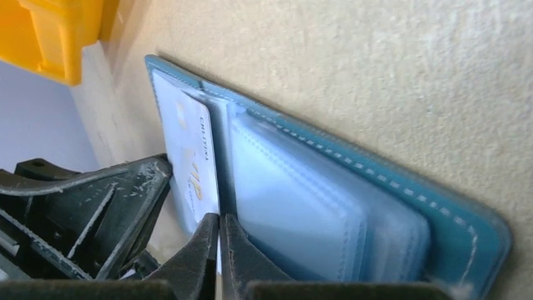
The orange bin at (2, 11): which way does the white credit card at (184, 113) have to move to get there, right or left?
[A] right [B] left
[B]
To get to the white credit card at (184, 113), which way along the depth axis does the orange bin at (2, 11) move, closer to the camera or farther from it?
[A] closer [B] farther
[A]
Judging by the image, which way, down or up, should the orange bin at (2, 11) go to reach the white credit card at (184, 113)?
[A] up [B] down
[B]
